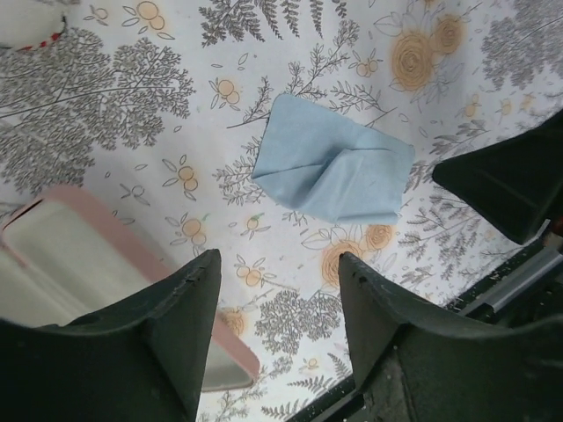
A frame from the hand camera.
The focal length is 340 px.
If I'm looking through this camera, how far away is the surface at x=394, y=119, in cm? The estimated depth of the surface at x=394, y=119 from the camera is 27.6cm.
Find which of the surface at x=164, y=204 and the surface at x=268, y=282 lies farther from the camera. When the surface at x=164, y=204 and the surface at x=268, y=282 are compared by camera distance, the farther is the surface at x=268, y=282.
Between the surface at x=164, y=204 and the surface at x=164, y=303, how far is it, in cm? Measured in 3D, the distance from the surface at x=164, y=303 to the surface at x=164, y=204 is 14.7cm.
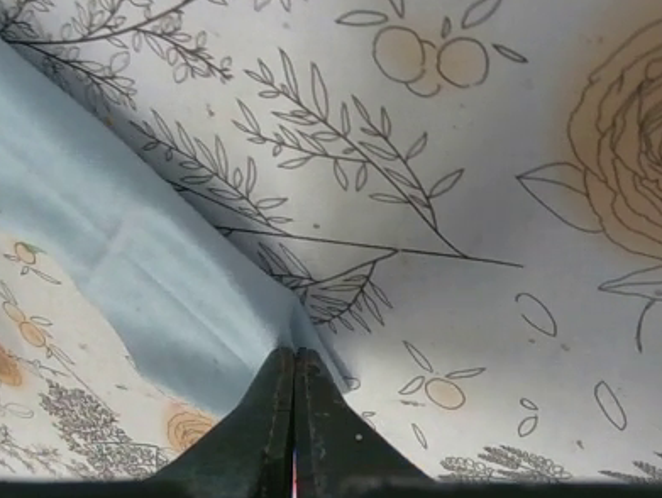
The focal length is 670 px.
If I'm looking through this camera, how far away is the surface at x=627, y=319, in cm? The estimated depth of the surface at x=627, y=319 from the camera is 11.9cm.
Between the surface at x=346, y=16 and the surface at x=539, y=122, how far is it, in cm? Measured in 3D, the distance from the surface at x=539, y=122 to the surface at x=346, y=16 is 3.6cm.
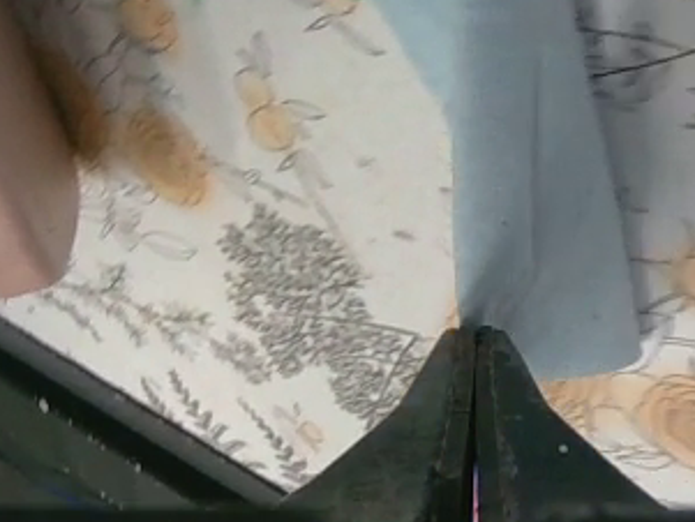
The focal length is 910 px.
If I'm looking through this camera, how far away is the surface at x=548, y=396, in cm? The estimated depth of the surface at x=548, y=396 from the camera is 20.3cm.
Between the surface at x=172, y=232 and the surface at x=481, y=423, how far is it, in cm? Measured in 3D, the distance from the surface at x=481, y=423 to the surface at x=172, y=232 is 17.2cm.
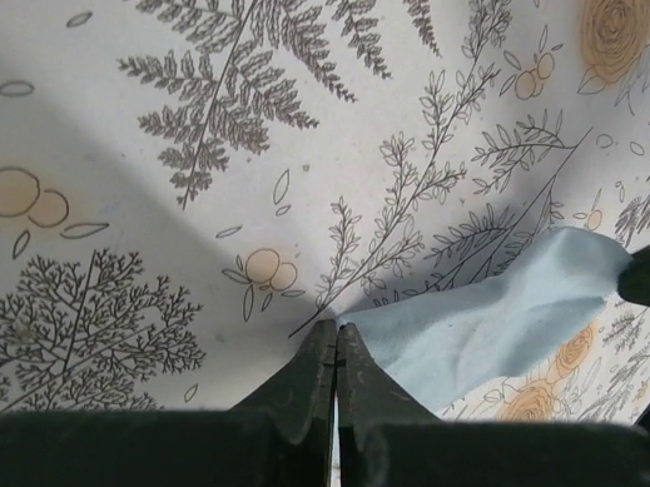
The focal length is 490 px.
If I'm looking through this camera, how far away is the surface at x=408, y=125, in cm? The estimated depth of the surface at x=408, y=125 from the camera is 14.4cm.
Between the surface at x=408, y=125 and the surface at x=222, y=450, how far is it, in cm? Measured in 3D, the distance from the surface at x=222, y=450 to the surface at x=408, y=125 is 12.6cm.
